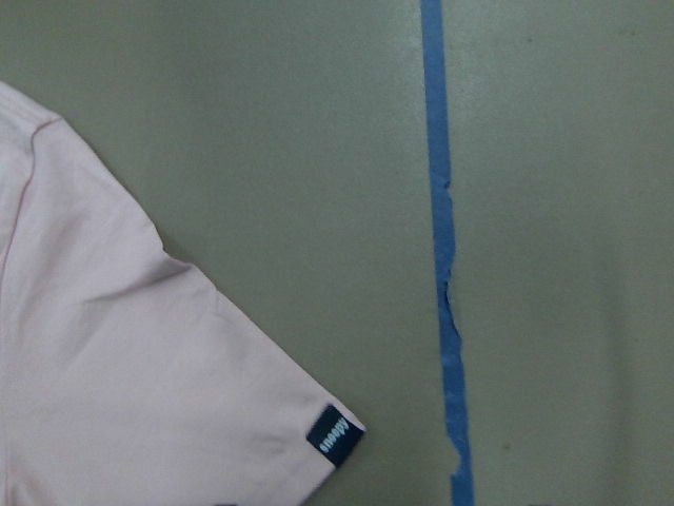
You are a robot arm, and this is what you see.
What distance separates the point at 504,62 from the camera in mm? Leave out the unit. 234
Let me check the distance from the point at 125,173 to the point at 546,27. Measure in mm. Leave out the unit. 220
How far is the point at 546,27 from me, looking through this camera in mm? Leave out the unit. 234
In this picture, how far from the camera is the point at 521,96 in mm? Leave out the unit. 232
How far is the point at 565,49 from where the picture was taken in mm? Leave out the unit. 232
